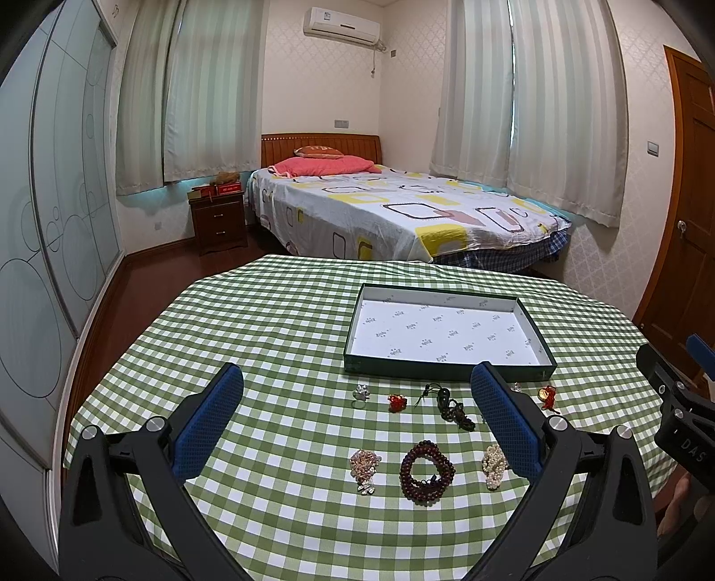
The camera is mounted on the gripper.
* **the red ornament at (397, 402) camera range (cm):** 31.5
* **the green checked tablecloth at (268, 340) camera range (cm):** 42.7
* **the nightstand at (218, 221) camera range (cm):** 195.7
* **the spot at pixel (158, 248) camera range (cm):** 201.4
* **the bed at (393, 210) camera range (cm):** 94.9
* **the shallow dark green box at (447, 367) camera range (cm):** 34.5
* **farthest of the spot at pixel (241, 66) and the spot at pixel (566, 134):** spot at pixel (241, 66)
